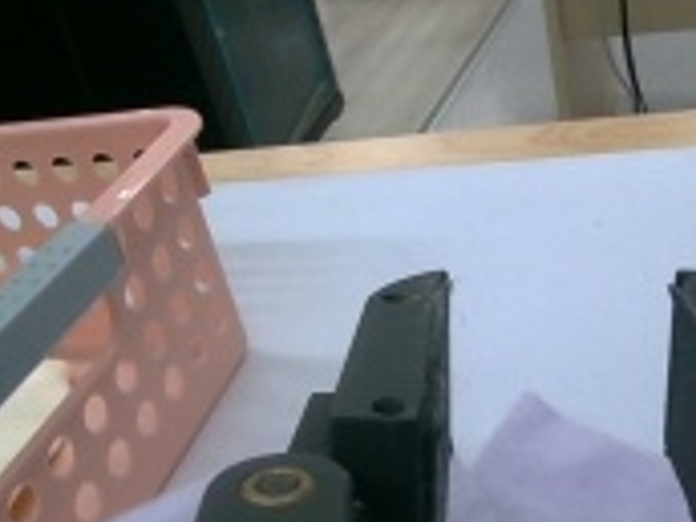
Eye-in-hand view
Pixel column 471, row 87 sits 87.9 inches from the camera.
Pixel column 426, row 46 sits 102.9 inches from the camera.
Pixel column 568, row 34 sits 57.0 inches from the camera.
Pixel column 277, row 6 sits 75.7 inches from the camera.
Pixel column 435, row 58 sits 98.5 inches from the camera.
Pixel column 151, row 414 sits 9.9 inches from the camera.
